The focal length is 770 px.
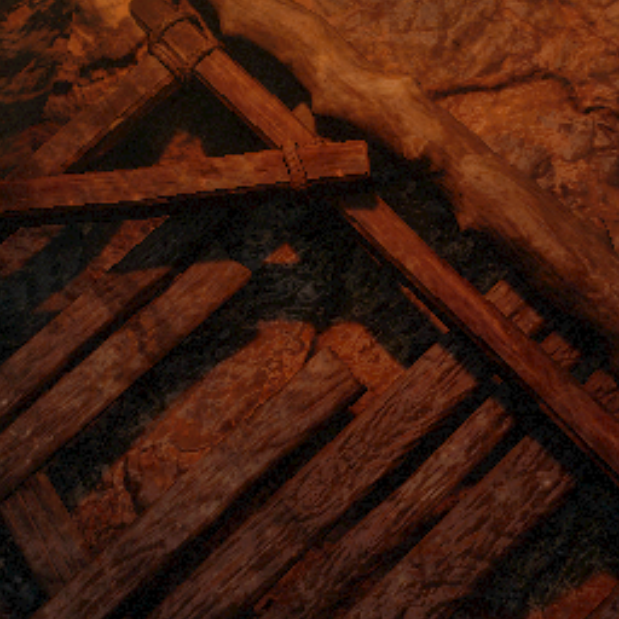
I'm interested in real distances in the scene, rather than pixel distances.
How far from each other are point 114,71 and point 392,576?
2727 mm

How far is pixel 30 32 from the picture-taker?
12.4 ft

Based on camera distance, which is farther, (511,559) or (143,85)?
(143,85)

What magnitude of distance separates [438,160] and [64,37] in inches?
86.6

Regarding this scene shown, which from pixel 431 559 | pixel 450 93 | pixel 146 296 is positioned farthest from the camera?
pixel 450 93

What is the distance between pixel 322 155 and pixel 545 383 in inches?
48.7

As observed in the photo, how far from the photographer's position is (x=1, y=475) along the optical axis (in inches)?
136

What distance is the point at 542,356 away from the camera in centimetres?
305

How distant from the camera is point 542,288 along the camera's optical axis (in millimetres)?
3135

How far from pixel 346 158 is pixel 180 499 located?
5.14ft

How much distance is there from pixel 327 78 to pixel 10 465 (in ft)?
7.38

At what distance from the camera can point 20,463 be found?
3460 millimetres

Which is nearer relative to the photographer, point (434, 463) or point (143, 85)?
point (434, 463)

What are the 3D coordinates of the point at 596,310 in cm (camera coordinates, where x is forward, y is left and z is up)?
(302, -106, 2)

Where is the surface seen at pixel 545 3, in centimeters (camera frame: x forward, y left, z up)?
(404, -126, 165)

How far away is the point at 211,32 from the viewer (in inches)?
160

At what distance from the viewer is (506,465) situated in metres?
3.15

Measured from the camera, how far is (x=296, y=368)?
3.71m

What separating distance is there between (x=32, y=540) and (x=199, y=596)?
2.61ft

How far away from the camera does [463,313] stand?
312cm

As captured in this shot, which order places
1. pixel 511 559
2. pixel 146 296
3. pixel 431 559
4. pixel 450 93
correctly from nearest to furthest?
pixel 431 559 → pixel 511 559 → pixel 146 296 → pixel 450 93

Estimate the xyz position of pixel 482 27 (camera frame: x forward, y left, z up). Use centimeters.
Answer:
(414, -94, 156)

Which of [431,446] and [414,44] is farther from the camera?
[414,44]
